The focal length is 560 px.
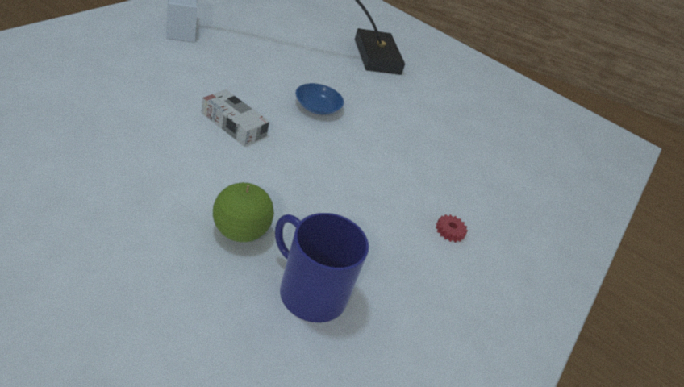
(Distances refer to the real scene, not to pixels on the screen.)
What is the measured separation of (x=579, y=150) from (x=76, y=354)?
93.4 centimetres

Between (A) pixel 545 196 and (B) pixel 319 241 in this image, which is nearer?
(B) pixel 319 241

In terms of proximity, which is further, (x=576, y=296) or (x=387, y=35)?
(x=387, y=35)

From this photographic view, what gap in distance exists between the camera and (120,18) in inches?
40.69

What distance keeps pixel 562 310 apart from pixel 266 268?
1.328ft

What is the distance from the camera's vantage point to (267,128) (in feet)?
2.841

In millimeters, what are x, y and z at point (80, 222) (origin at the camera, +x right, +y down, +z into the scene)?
(-315, 35, 668)

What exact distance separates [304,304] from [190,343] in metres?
0.128

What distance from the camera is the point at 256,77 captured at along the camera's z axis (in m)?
0.996

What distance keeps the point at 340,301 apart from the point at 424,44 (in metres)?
0.808

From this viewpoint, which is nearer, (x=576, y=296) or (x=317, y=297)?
(x=317, y=297)

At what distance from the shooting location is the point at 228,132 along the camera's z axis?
2.811 ft

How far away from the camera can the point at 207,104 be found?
2.826 ft

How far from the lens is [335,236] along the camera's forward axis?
663mm

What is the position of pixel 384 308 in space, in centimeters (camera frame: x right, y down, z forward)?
(5.2, 14.2, 68.4)

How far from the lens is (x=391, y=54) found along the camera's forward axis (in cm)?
112.5

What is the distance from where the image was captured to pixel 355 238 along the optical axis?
64.5 centimetres
